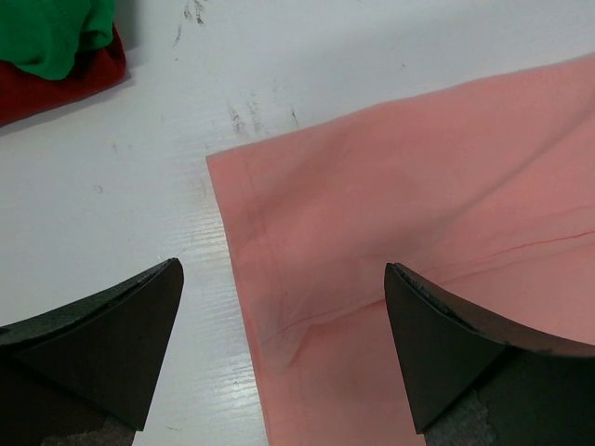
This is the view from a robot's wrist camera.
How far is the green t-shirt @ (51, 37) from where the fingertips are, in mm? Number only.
184
